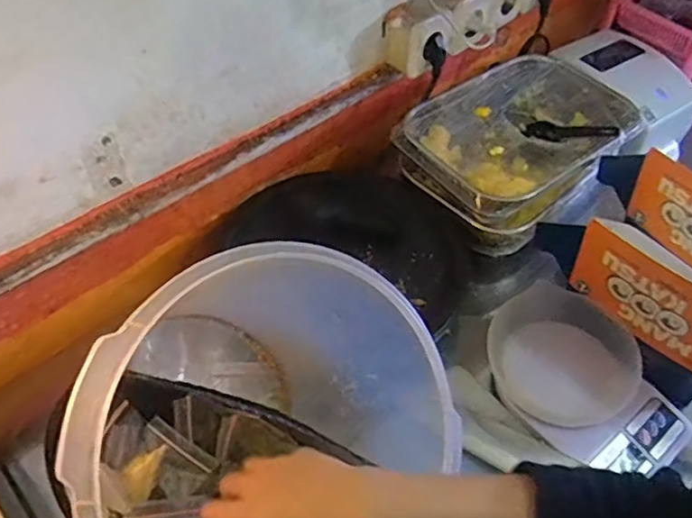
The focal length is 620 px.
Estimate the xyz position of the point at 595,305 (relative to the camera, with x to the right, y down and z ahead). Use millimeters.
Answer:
(279, 52, 672)

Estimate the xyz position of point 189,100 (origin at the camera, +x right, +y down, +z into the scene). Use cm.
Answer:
(-16.0, -16.4, 64.4)

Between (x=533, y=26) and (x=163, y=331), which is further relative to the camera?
(x=533, y=26)

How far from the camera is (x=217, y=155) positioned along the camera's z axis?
0.702 m

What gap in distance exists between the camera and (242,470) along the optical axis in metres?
0.464

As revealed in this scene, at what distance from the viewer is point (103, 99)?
58.1 centimetres

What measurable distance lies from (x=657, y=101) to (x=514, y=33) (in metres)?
0.259

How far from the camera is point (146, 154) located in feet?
2.117

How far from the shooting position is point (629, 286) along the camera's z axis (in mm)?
609

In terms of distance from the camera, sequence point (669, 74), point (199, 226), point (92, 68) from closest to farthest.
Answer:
point (92, 68), point (199, 226), point (669, 74)

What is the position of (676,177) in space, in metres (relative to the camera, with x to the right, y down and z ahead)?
(0.371, -0.092, 0.661)

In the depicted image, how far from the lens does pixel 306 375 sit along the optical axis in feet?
1.997

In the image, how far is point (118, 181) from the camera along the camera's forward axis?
0.640 m

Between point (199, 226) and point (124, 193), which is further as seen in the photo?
point (199, 226)

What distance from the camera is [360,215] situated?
29.97 inches

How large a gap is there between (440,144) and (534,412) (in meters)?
0.370

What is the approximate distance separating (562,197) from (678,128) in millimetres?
314

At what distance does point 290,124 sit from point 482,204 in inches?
9.95

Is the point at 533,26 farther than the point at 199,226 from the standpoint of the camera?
Yes

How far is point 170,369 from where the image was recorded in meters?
0.598

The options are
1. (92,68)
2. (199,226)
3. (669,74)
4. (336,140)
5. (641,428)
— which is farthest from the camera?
(669,74)

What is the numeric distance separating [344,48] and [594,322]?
432mm

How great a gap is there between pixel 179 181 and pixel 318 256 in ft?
1.006
